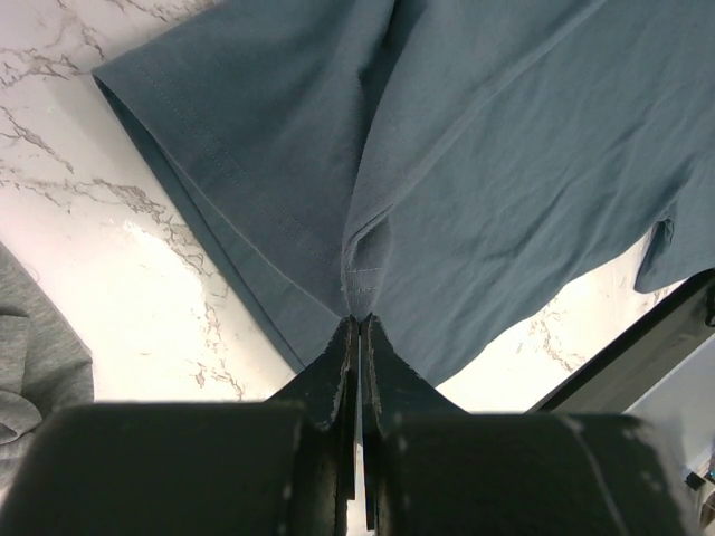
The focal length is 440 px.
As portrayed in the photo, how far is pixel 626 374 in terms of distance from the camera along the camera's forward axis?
1.803ft

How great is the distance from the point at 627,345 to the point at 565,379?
0.105 meters

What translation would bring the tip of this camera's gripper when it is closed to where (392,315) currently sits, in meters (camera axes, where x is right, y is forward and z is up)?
(0.023, 0.184, -0.016)

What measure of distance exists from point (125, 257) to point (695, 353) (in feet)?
2.417

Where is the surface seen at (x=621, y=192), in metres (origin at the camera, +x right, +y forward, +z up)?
(0.242, 0.407, 0.072)

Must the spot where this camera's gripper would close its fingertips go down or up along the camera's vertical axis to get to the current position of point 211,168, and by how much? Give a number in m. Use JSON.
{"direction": "up", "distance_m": 0.071}

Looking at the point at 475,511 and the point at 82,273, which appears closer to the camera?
the point at 475,511

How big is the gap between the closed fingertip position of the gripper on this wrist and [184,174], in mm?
135

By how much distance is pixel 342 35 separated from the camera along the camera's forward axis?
229mm

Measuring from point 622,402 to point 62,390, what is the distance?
620 millimetres

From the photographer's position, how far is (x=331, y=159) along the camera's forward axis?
25.3 centimetres

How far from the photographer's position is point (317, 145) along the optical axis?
0.814 ft

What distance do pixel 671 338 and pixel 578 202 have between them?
12.92 inches

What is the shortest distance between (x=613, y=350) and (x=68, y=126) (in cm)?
56.4

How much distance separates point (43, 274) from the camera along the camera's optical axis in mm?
215

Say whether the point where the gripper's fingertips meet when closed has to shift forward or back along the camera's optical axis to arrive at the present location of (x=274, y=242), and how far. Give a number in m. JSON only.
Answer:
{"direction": "forward", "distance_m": 0.104}

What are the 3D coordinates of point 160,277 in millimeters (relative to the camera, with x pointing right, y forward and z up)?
(-113, 242, -4)

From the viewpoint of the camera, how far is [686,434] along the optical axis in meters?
0.751

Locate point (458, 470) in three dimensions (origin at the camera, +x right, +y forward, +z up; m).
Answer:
(0.007, 0.031, -0.014)

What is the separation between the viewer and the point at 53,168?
0.658 feet

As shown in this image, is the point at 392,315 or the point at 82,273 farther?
the point at 392,315

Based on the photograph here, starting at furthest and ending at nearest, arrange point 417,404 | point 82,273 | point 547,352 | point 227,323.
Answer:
point 547,352
point 227,323
point 82,273
point 417,404

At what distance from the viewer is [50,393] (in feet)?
0.751

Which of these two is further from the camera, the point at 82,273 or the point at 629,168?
the point at 629,168

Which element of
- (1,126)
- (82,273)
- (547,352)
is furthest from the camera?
(547,352)

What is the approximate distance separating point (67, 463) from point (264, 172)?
0.733 feet

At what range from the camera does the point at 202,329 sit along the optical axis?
26.6cm
